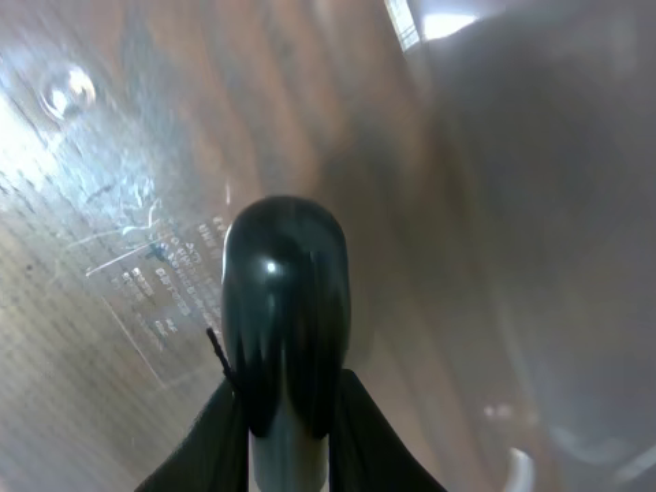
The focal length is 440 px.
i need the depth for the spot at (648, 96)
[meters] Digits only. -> 0.14
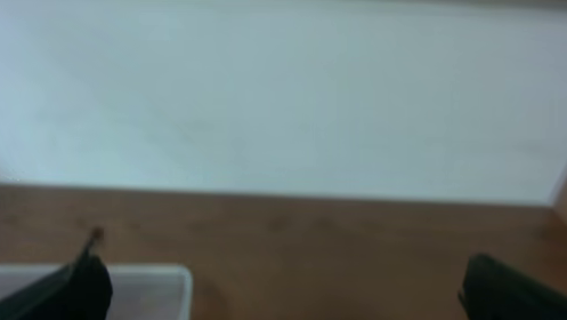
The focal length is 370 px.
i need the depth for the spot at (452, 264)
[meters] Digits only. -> 0.59
